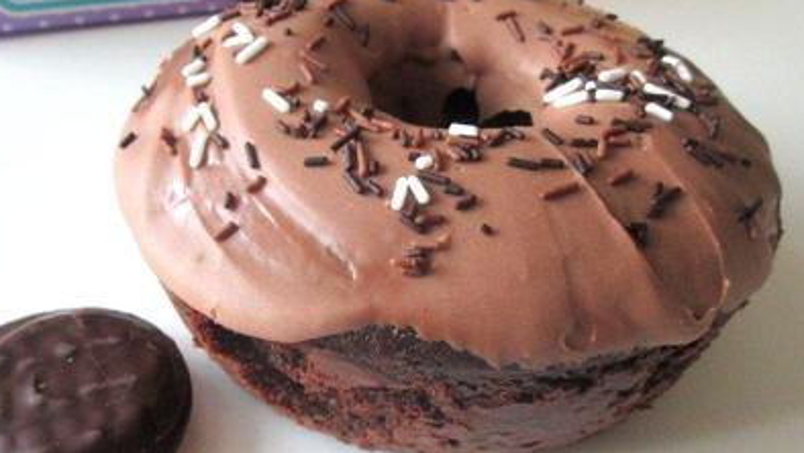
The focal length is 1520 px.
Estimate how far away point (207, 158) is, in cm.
27.2
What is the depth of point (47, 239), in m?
0.331
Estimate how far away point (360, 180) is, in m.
0.260
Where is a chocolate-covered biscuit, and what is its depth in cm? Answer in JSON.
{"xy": [43, 427], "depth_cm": 27.1}
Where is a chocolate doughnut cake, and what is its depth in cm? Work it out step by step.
Location: (447, 207)
Opposite edges: (117, 158), (772, 256)
Size in pixels = √((772 − 117)² + (256 − 158)²) = 662 px
Physical size ≈ 11.6 cm
Depth = focal length × physical size / size in pixels = 1520 × 11.6 / 662 = 26.6 cm
